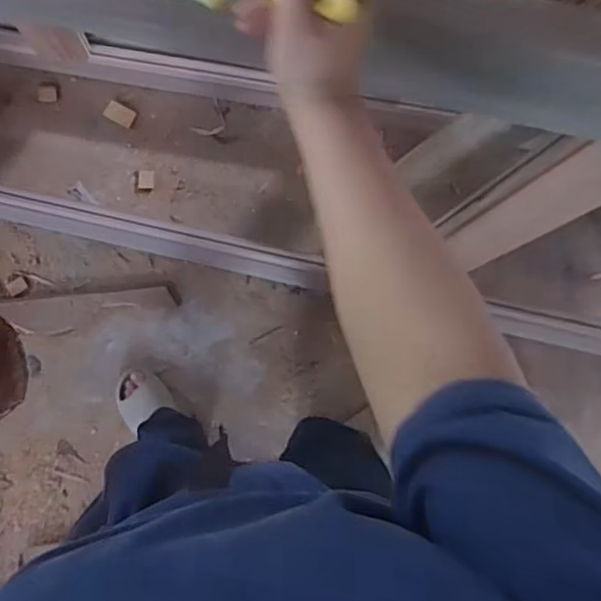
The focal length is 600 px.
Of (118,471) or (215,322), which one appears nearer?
(118,471)

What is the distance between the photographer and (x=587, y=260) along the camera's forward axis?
1570 mm

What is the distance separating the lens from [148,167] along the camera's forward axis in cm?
140.3

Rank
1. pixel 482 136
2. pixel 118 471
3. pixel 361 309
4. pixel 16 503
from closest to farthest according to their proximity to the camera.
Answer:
1. pixel 361 309
2. pixel 118 471
3. pixel 482 136
4. pixel 16 503

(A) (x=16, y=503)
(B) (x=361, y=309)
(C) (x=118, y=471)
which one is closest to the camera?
(B) (x=361, y=309)

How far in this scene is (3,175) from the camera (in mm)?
1333

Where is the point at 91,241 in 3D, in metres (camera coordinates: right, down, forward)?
(-0.508, -0.141, 1.362)

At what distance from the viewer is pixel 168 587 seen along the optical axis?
22.4cm

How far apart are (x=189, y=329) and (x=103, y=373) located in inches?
8.95

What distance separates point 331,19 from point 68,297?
1.125 metres

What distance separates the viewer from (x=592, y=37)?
0.534 m

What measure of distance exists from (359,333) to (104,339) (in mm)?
1093

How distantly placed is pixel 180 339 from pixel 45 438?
38.8 cm

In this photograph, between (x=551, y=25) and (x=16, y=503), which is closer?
(x=551, y=25)

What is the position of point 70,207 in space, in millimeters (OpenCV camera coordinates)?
(-559, -224, 1346)

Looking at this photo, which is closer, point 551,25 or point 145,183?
point 551,25

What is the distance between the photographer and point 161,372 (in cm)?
138.0

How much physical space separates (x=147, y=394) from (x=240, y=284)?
1.094ft

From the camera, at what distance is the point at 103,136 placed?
4.518 ft

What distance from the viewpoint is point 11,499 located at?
1.304 m

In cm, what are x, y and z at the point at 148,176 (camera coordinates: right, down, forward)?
(-37.5, -30.5, 139.1)

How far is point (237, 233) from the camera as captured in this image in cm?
142.2

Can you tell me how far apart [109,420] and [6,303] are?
1.202 ft
